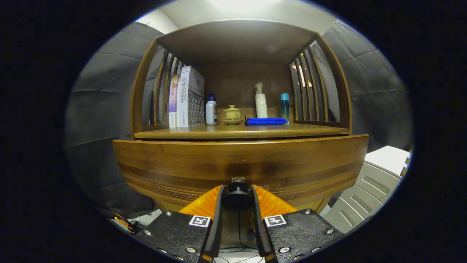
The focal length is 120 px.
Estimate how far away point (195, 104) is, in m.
0.432
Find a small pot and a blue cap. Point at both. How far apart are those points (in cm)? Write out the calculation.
Small pot: at (232, 113), depth ~ 51.3 cm
Blue cap: at (211, 98), depth ~ 48.7 cm
Difference across the image ~ 11.9 cm
Depth difference = 51.3 - 48.7 = 2.6 cm
Straight-line distance = sqrt(difference across the image**2 + depth difference**2) = sqrt(11.9**2 + 2.6**2) = 12.2 cm
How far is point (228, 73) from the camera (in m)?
0.597
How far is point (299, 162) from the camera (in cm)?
15.5
